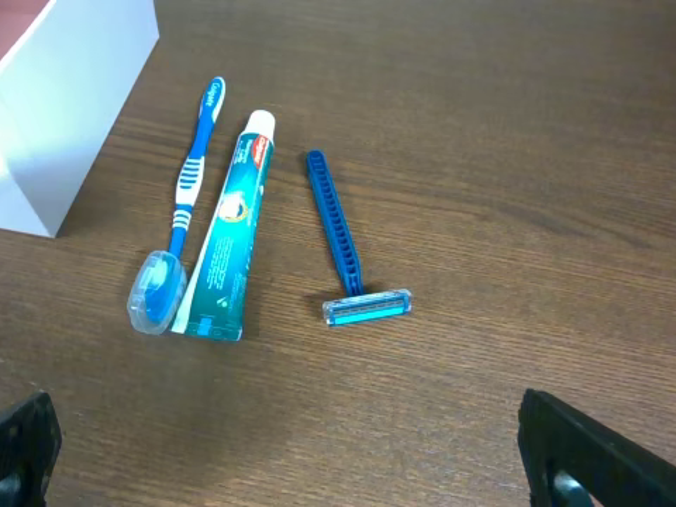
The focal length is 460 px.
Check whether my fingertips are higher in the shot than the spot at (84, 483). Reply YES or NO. YES.
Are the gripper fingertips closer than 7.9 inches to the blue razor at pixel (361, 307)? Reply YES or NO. YES.
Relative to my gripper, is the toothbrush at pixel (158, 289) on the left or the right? Left.
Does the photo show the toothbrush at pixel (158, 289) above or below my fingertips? Above.
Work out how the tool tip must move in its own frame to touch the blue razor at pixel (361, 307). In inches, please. 1.6 inches right, 1.7 inches down, 4.6 inches forward.
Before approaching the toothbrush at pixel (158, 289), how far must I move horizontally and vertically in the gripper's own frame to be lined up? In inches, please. 2.2 inches left, 1.3 inches down.
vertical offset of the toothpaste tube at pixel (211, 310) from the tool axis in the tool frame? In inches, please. 1.8 inches down.
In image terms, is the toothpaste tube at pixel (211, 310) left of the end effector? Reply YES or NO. YES.
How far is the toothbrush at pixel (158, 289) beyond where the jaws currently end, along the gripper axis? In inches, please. About 4.5 inches.
